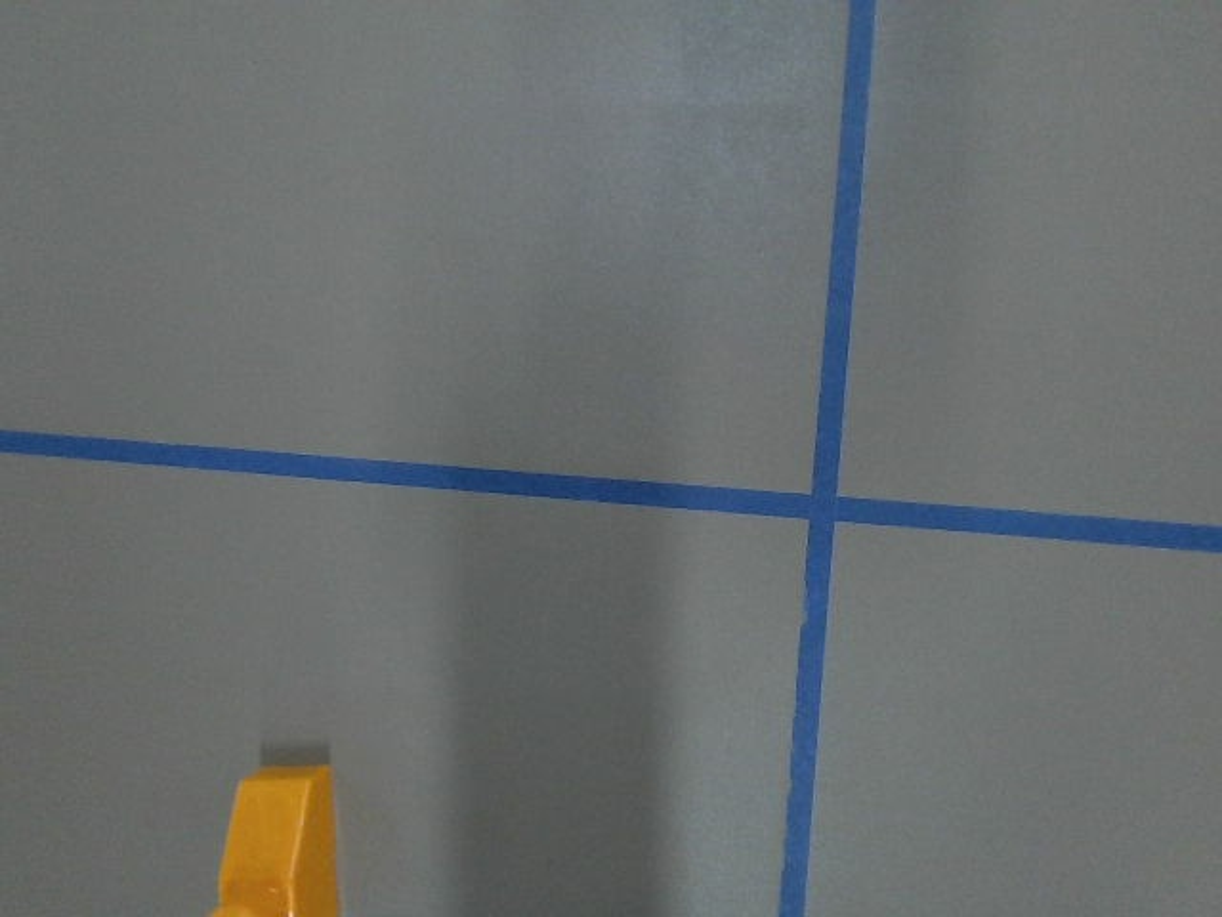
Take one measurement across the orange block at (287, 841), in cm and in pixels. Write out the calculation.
Real span ≈ 4.2 cm
Edges: (228, 841), (335, 841)
Span in the image = 335 - 228 = 107 px
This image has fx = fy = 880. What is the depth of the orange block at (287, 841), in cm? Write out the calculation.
Depth = focal length · real span / span in the image = 880 · 4.2 / 107 = 34.5 cm
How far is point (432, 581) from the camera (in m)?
0.368
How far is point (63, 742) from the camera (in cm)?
38.6
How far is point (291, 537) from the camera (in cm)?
37.6
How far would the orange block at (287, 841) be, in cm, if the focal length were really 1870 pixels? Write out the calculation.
Depth = focal length · real span / span in the image = 1870 · 4.2 / 107 = 73.4 cm
